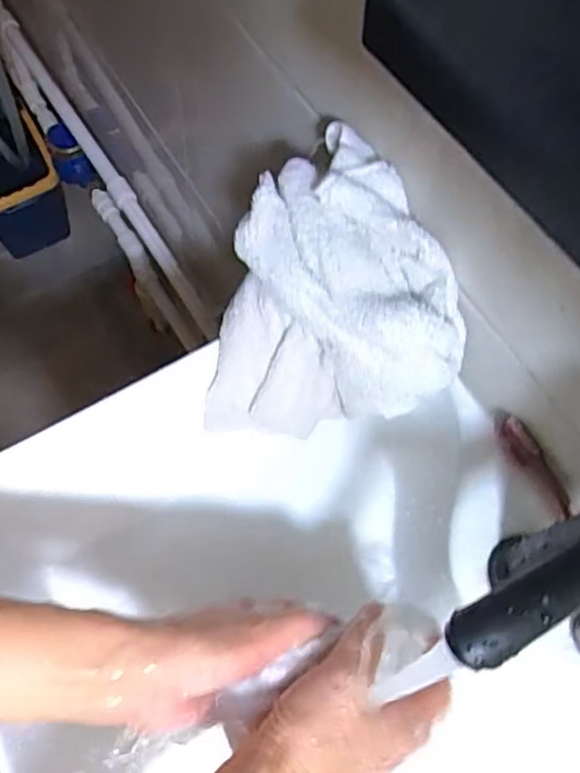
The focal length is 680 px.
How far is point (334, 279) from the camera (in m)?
0.397
